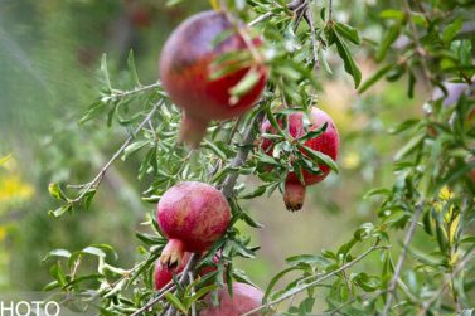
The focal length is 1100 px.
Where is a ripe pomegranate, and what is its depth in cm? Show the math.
Position in the image: (198, 69)
Edge pixels: (198, 145), (206, 11)
Size in the image = √((206 − 198)² + (145 − 11)²) = 134 px
Actual size ≈ 10.2 cm
Depth = focal length × actual size / size in the image = 1100 × 10.2 / 134 = 83.7 cm
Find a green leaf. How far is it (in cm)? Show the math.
Position in the image: (347, 58)
Edge pixels: (333, 29), (359, 83)
Size in the image = √((359 − 333)² + (83 − 29)²) = 60 px
Actual size ≈ 5.9 cm
Depth = focal length × actual size / size in the image = 1100 × 5.9 / 60 = 108.2 cm
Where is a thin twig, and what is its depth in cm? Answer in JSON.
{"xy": [311, 283], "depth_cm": 98.0}
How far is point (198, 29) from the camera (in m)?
0.84
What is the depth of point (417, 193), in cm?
87.2
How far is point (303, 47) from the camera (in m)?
1.04
